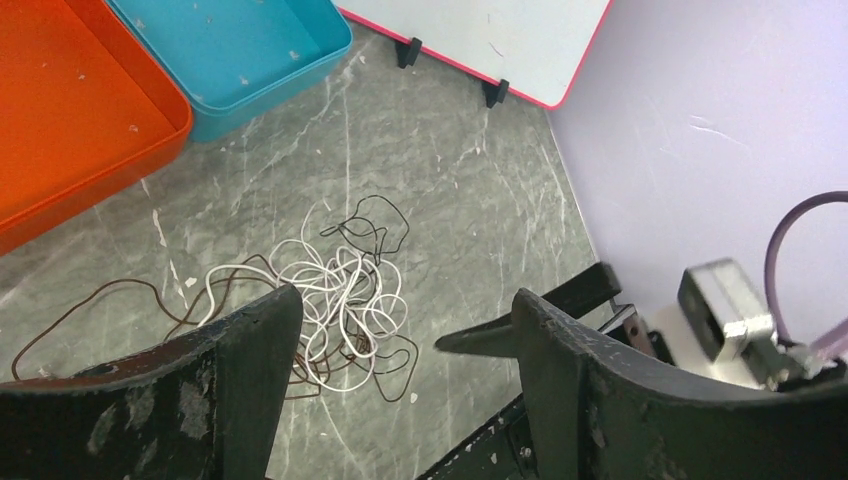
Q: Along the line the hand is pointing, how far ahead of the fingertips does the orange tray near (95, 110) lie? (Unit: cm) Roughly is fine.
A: 20 centimeters or so.
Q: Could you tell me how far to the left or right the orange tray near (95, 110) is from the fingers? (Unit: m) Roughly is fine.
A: 0.25 meters to the left.
